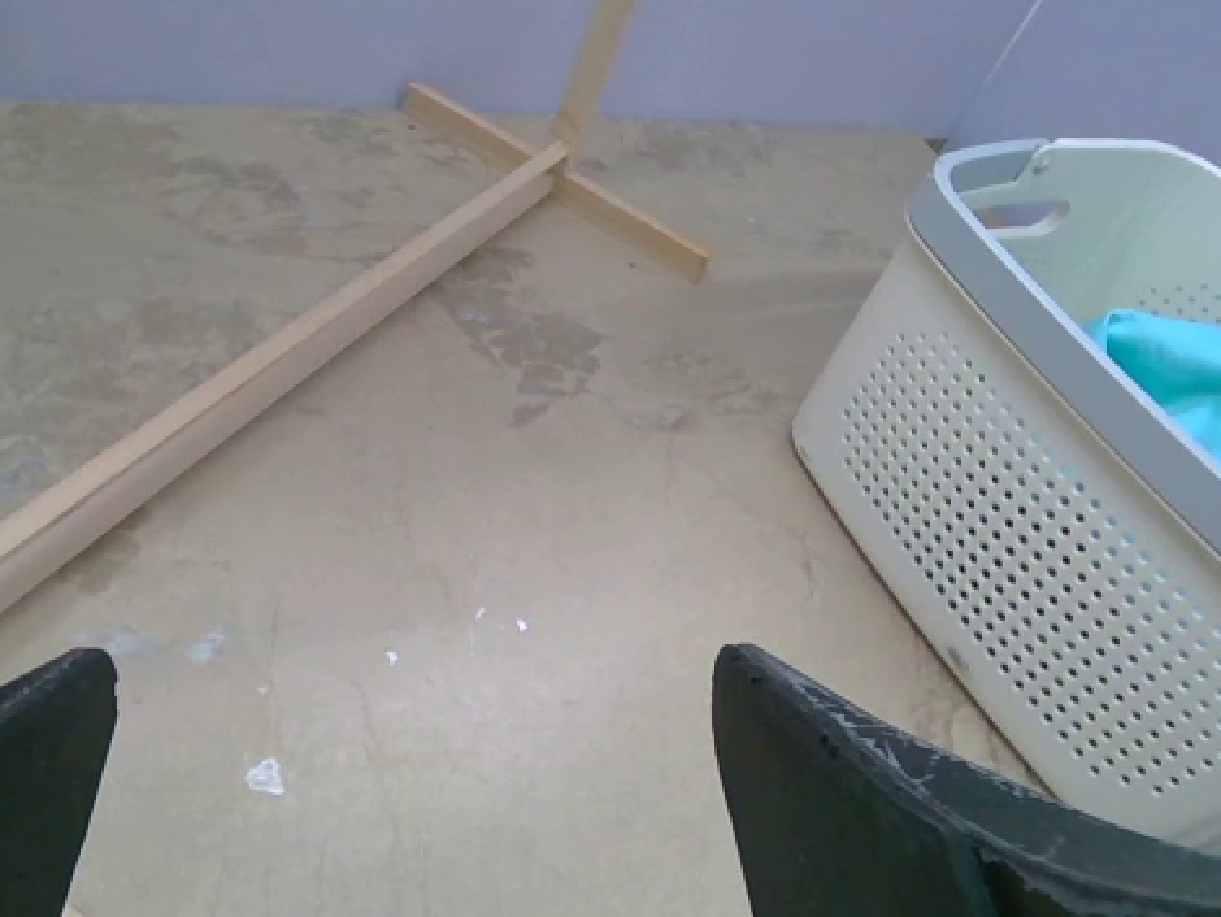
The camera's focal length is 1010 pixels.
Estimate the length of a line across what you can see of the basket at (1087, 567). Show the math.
True size: about 35.2 cm
Opposite edges: (1040, 141), (1040, 775)
Size in the image = 775 - 141 = 634 px
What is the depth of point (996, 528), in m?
0.507
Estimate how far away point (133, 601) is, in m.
0.472
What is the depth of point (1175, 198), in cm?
62.3
